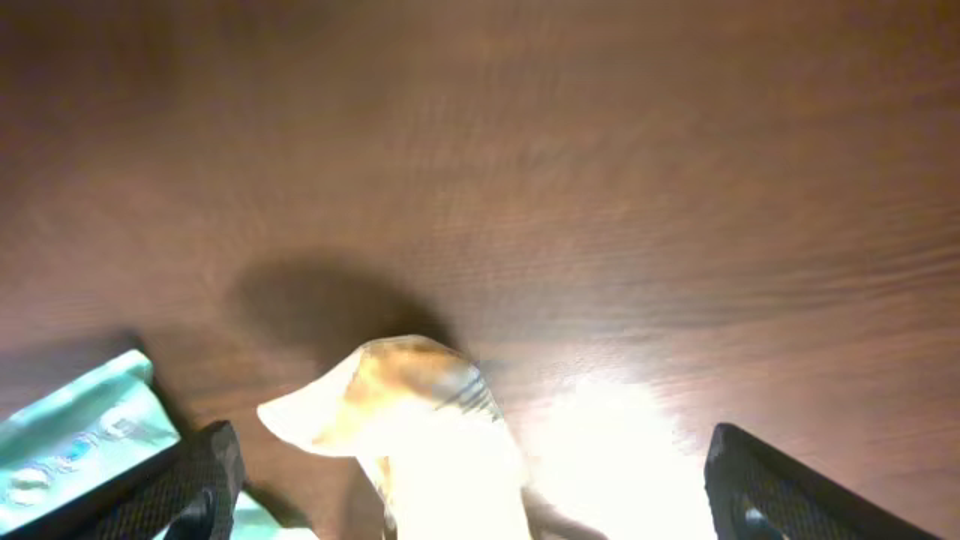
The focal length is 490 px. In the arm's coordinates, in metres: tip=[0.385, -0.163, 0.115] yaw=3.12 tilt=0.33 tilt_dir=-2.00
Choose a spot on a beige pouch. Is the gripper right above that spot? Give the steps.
Beige pouch: pixel (405, 405)
Where the gripper would land: (440, 311)
Error right in the picture ≈ -0.014 m
Error up in the picture ≈ -0.023 m
Picture right, in the arm's axes = (cos(yaw), sin(yaw)) = (cos(3.12), sin(3.12)) = (-1.000, 0.022)
Picture up, in the arm's axes = (-sin(yaw), cos(yaw)) = (-0.022, -1.000)
Move = error right · picture right + error up · picture up = -0.014 · (-1.000, 0.022) + (-0.023) · (-0.022, -1.000) = (0.015, 0.023) m
Goal = tip + move = (0.385, -0.163) + (0.015, 0.023) = (0.400, -0.140) m
Distance to move = √(0.015² + 0.023²) = 0.027 m
Lined up (within 0.02 m)? 0.027 ≥ 0.02, so no
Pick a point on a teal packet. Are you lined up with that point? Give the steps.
Teal packet: pixel (75, 435)
Where the gripper would land: (440, 311)
Error right in the picture ≈ -0.134 m
Error up in the picture ≈ -0.037 m
Picture right, in the arm's axes = (cos(yaw), sin(yaw)) = (cos(3.12), sin(3.12)) = (-1.000, 0.022)
Picture up, in the arm's axes = (-sin(yaw), cos(yaw)) = (-0.022, -1.000)
Move = error right · picture right + error up · picture up = -0.134 · (-1.000, 0.022) + (-0.037) · (-0.022, -1.000) = (0.135, 0.034) m
Goal = tip + move = (0.385, -0.163) + (0.135, 0.034) = (0.520, -0.129) m
Distance to move = √(0.135² + 0.034²) = 0.139 m
Lined up (within 0.02 m)? 0.139 ≥ 0.02, so no
